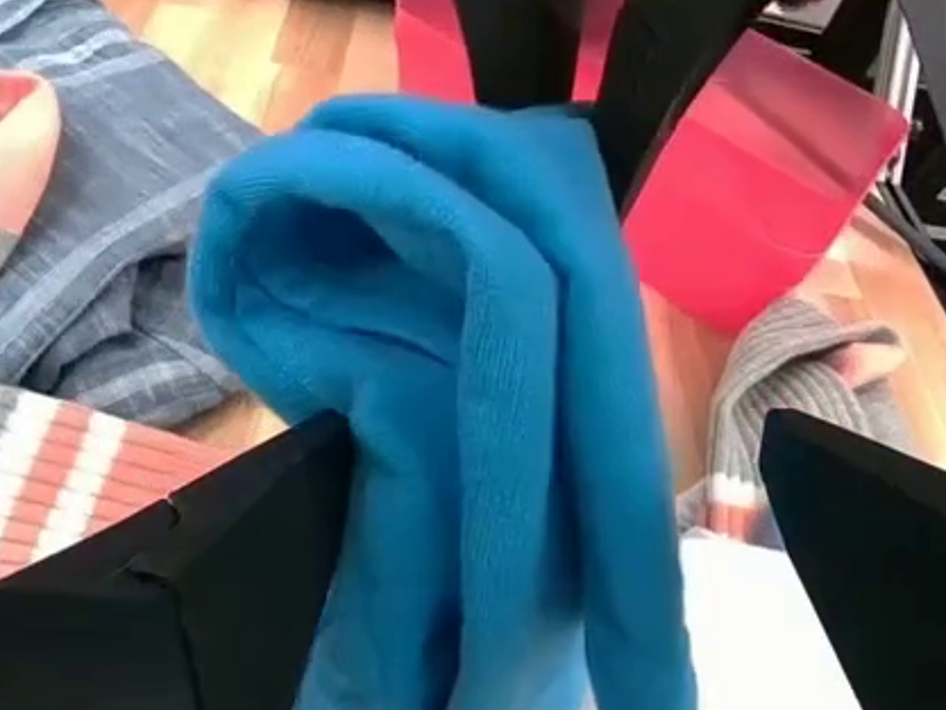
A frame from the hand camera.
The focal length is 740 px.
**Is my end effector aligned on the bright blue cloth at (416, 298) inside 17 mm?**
No

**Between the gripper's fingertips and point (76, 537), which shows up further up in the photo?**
The gripper's fingertips

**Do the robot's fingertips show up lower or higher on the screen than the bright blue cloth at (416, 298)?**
Lower

